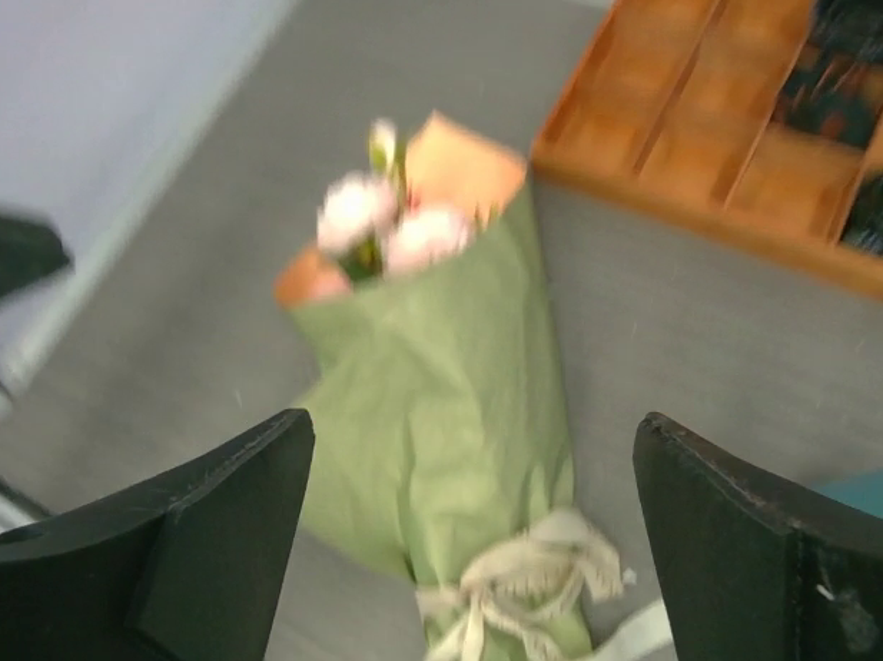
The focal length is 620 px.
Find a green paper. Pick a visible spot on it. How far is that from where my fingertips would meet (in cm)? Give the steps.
Where the fingertips would meet: at (468, 426), depth ≈ 14.9 cm
Green paper: at (435, 399), depth ≈ 41.7 cm
Ahead = object depth - fingertip depth = 41.7 - 14.9 = 26.8 cm
Right of the fingertips ≈ -2.7 cm
Down from the fingertips ≈ 1.5 cm
Total distance = √(ahead² + right² + down²) = √(26.8² + (-2.7)² + 1.5²) = 27.0 cm
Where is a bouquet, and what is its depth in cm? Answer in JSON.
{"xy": [414, 289], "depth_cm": 40.2}
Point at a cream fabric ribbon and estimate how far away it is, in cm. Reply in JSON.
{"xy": [557, 561], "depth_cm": 42.1}
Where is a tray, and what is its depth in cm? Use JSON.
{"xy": [663, 139], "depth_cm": 56.4}
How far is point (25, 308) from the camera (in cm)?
66.7
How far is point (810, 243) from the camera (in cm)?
47.1
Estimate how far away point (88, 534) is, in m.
0.07
